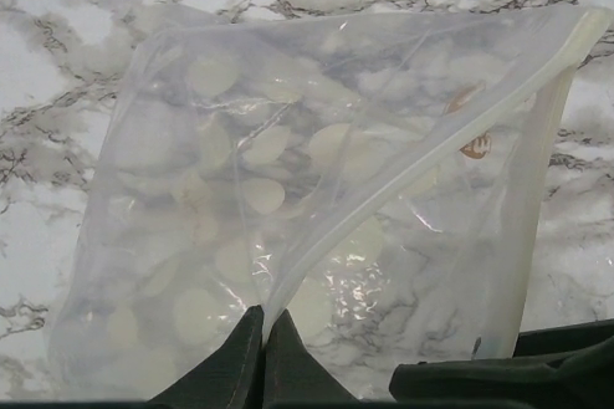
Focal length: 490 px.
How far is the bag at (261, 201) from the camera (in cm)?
33.4
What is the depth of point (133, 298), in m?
0.340
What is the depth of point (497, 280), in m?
0.297
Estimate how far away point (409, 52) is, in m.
0.318
